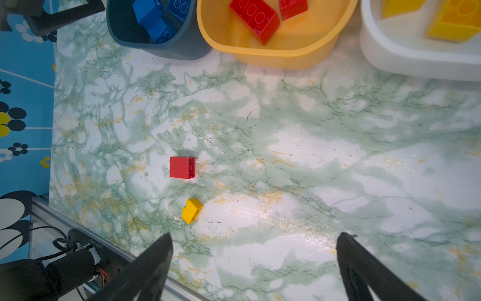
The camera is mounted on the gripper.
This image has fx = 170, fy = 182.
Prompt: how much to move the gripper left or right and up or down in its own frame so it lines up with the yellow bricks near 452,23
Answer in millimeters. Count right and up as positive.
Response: (176, 112)

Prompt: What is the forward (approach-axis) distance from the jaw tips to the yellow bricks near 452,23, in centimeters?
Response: 11.3

